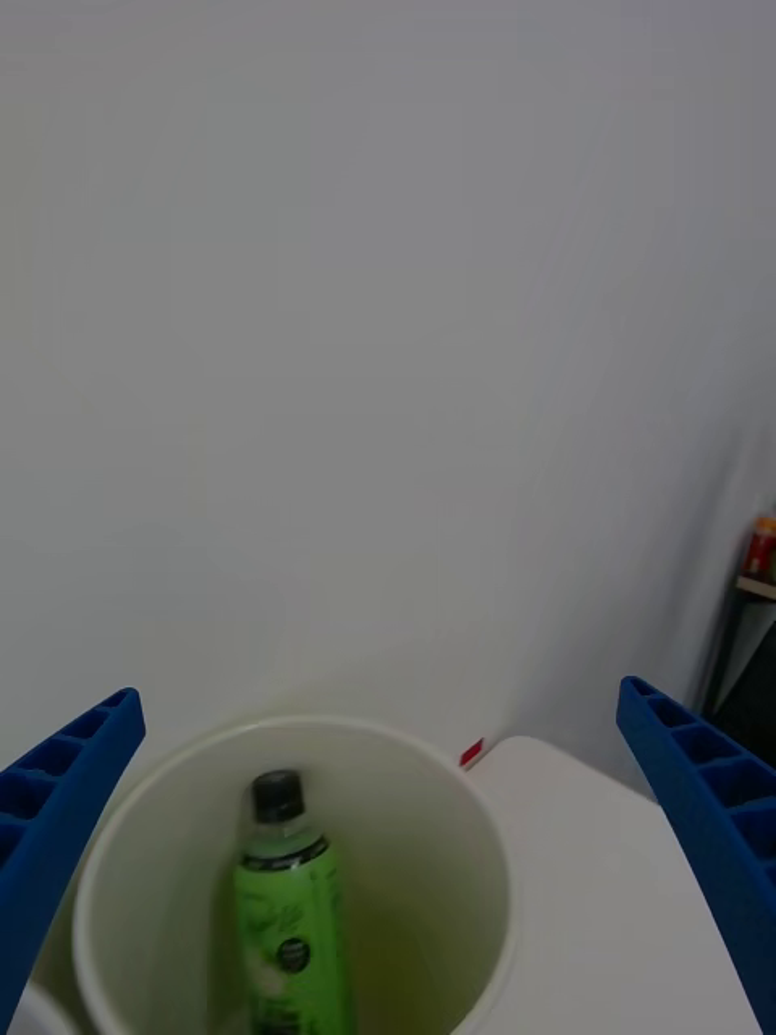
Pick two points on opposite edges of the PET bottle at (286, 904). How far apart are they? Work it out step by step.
Real span ≈ 6.3 cm
Edges: (235, 910), (341, 899)
Apparent span = √((341 − 235)² + (910 − 899)²) = 107 px
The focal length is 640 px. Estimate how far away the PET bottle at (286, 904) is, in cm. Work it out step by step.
Distance = focal length × real span / apparent span = 640 × 6.3 / 107 = 37.7 cm
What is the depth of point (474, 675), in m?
0.610
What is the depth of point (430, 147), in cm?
37.9
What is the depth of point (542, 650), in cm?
68.3
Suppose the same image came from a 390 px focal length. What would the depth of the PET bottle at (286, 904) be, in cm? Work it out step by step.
Distance = focal length × real span / apparent span = 390 × 6.3 / 107 = 23.0 cm
